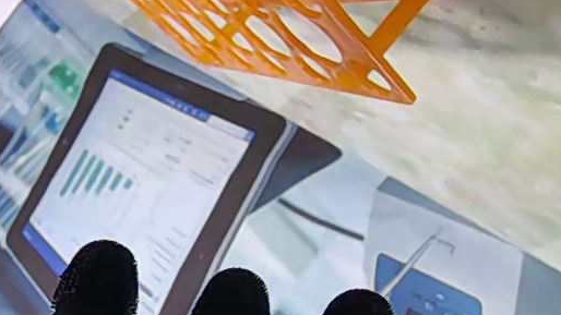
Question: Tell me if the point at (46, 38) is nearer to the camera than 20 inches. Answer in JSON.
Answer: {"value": false}

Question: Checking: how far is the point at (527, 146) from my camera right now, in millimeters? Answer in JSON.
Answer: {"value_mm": 321}

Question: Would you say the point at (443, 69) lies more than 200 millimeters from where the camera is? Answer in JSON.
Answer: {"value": true}

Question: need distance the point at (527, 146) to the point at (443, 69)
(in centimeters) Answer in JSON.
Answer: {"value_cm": 5.7}

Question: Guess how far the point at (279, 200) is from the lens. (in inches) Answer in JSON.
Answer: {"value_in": 27.2}

